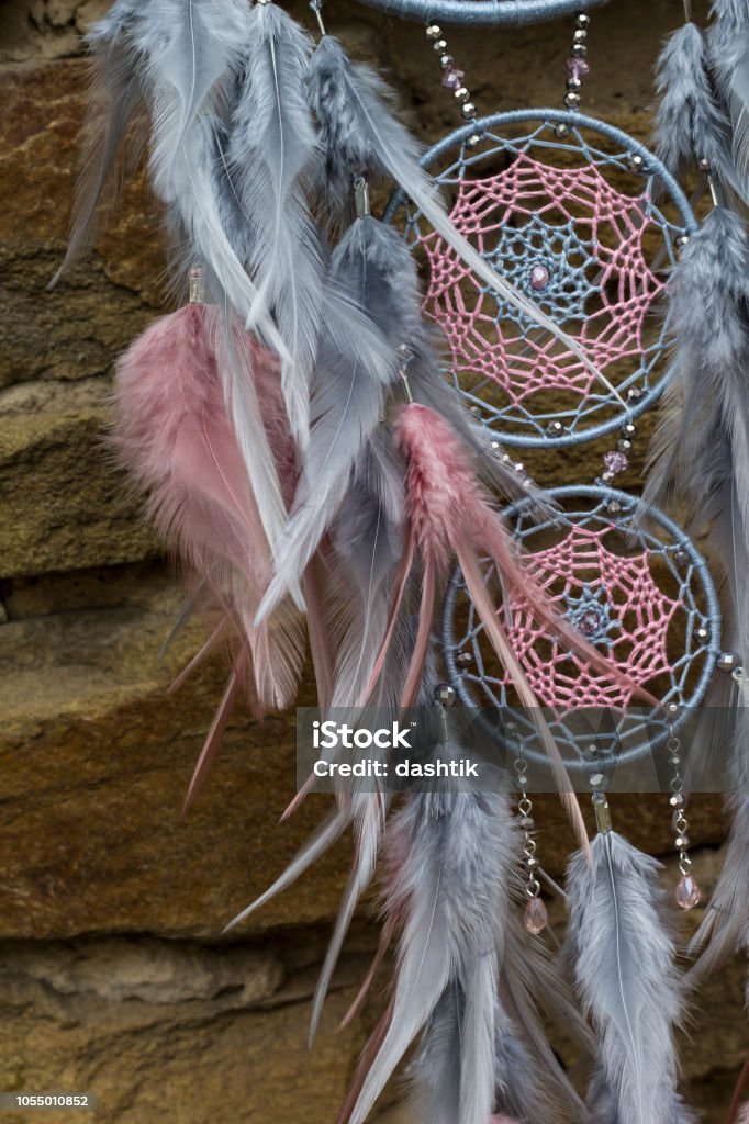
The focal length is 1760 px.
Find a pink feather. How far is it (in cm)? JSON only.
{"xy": [209, 496], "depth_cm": 50.5}
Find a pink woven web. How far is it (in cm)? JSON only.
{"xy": [573, 285], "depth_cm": 54.1}
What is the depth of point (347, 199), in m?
0.517
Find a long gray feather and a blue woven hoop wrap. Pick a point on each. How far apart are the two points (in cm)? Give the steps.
Long gray feather: pixel (278, 195), depth ~ 49.2 cm
Blue woven hoop wrap: pixel (571, 265), depth ~ 54.3 cm
Gap in the image plane ~ 8.8 cm
Depth gap = 54.3 - 49.2 = 5.1 cm
Total distance = sqrt(gap in the image plane**2 + depth gap**2) = sqrt(8.8**2 + 5.1**2) = 10.2 cm
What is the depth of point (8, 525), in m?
0.586
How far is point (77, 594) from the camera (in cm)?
60.2
